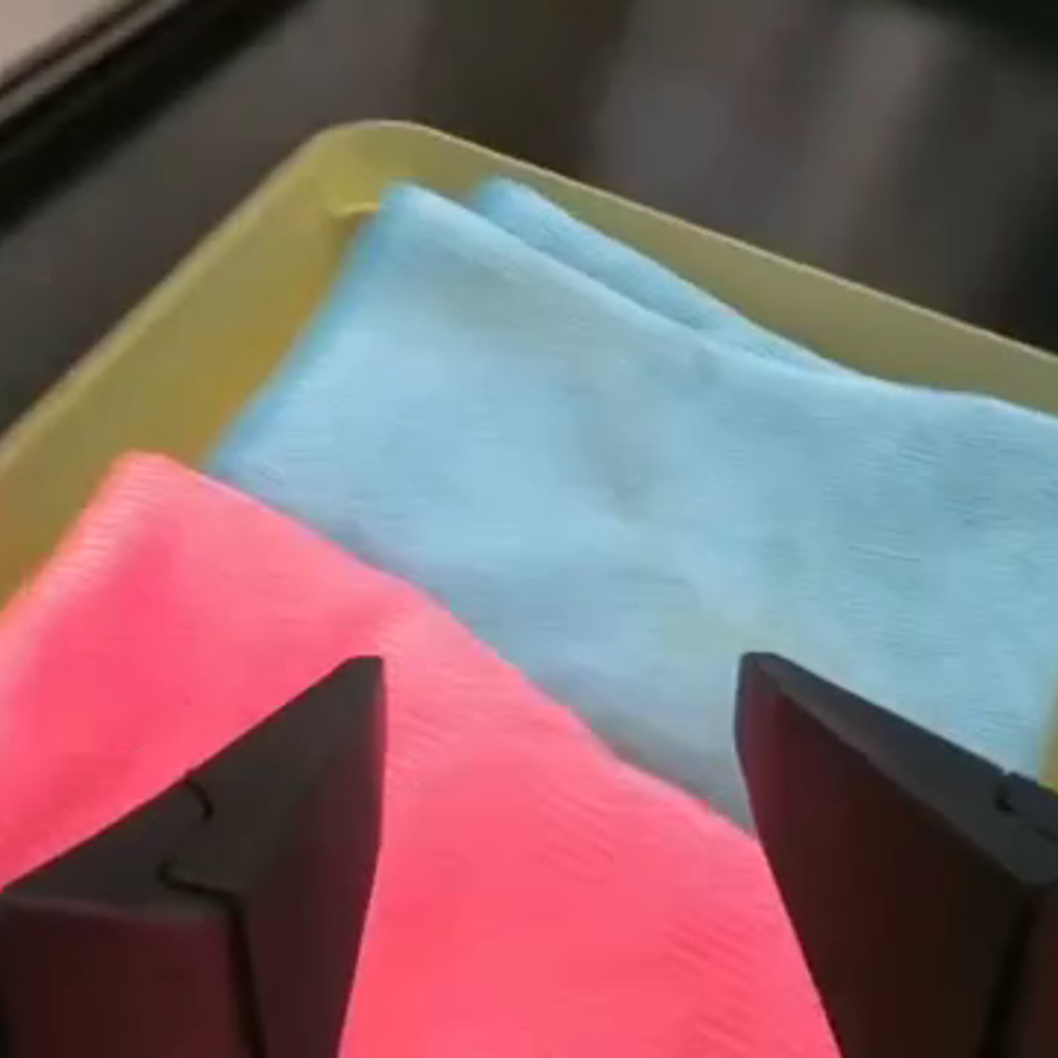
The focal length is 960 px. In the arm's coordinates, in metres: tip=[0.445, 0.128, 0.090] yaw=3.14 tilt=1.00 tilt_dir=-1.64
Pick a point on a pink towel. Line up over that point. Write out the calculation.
Pink towel: at (574, 936)
Spot straight below the gripper: (531, 807)
Gap right in the image ≈ 0.006 m
Gap up in the image ≈ -0.017 m
Image right, in the arm's axes = (cos(yaw), sin(yaw)) = (cos(3.14), sin(3.14)) = (-1.000, 0.002)
Image up, in the arm's axes = (-sin(yaw), cos(yaw)) = (-0.002, -1.000)
Move = gap right · image right + gap up · image up = 0.006 · (-1.000, 0.002) + (-0.017) · (-0.002, -1.000) = (-0.006, 0.017) m
New position = tip + move = (0.445, 0.128) + (-0.006, 0.017) = (0.439, 0.145) m
Distance to move = √((-0.006)² + 0.017²) = 0.018 m
Lined up already (within 0.02 m)? 0.018 < 0.02, so yes
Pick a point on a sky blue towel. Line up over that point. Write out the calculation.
Sky blue towel: at (665, 498)
Spot straight below the gripper: (531, 807)
Gap right in the image ≈ 0.028 m
Gap up in the image ≈ 0.061 m
Image right, in the arm's axes = (cos(yaw), sin(yaw)) = (cos(3.14), sin(3.14)) = (-1.000, 0.002)
Image up, in the arm's axes = (-sin(yaw), cos(yaw)) = (-0.002, -1.000)
Move = gap right · image right + gap up · image up = 0.028 · (-1.000, 0.002) + 0.061 · (-0.002, -1.000) = (-0.028, -0.061) m
New position = tip + move = (0.445, 0.128) + (-0.028, -0.061) = (0.417, 0.067) m
Distance to move = √((-0.028)² + (-0.061)²) = 0.067 m
Lined up already (within 0.02 m)? 0.067 ≥ 0.02, so no
